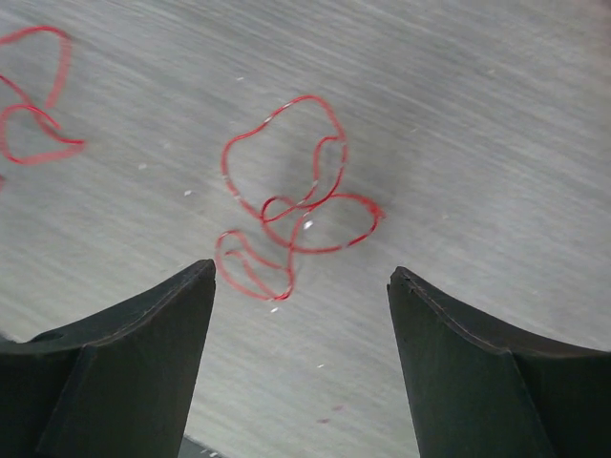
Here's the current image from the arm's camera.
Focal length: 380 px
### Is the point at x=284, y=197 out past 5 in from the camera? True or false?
True.

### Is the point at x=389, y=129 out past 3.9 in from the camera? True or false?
True.

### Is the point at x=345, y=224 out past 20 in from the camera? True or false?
False.

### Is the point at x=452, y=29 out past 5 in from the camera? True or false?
True.

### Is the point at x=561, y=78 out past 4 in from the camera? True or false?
True.

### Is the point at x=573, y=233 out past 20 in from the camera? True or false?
False.

